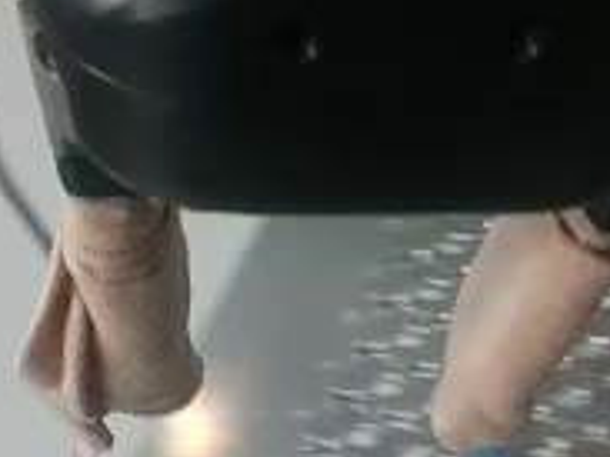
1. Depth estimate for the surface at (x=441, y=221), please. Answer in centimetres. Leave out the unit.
38.2
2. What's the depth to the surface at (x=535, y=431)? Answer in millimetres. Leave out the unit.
345
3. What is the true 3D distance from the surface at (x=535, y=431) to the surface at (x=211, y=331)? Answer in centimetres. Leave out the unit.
12.1
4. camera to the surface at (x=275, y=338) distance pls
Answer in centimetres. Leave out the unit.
37.0
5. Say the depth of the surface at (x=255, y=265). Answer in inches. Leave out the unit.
15.1
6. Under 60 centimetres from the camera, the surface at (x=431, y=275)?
Yes
